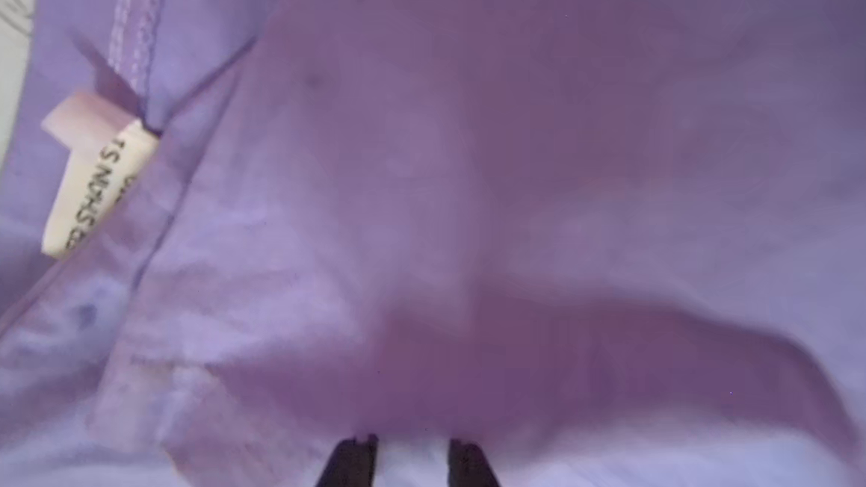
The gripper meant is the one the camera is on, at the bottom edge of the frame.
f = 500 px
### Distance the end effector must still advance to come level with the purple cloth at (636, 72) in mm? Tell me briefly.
Around 23 mm forward.

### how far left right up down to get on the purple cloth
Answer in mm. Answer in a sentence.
The offset is 38 mm right and 66 mm up.

